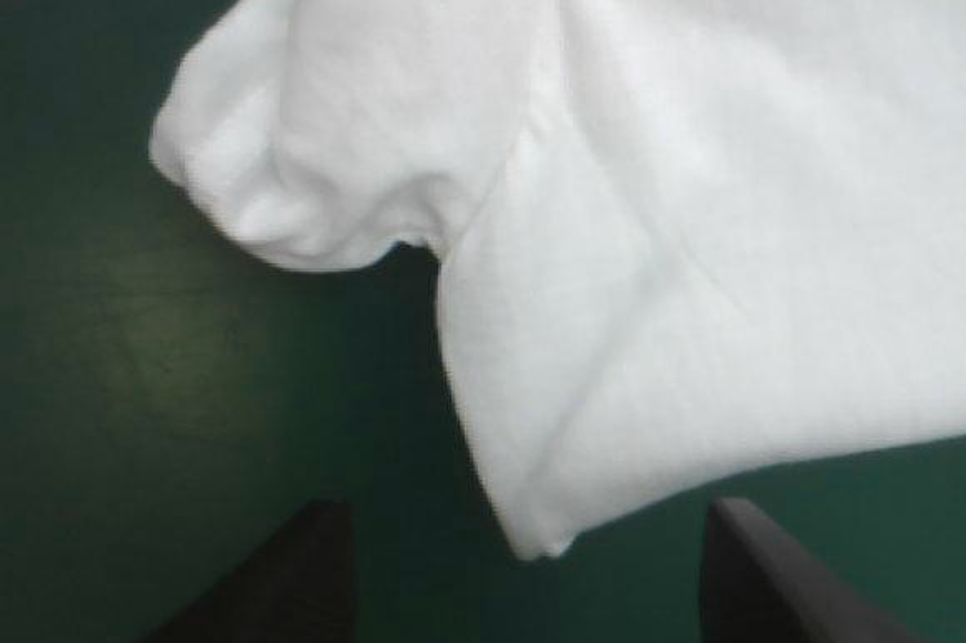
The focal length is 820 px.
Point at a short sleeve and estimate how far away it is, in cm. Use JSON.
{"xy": [338, 124], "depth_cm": 13.1}
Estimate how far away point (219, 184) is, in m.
0.136
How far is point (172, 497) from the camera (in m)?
0.172
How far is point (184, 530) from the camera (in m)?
0.174
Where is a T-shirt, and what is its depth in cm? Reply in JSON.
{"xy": [741, 225], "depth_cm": 15.7}
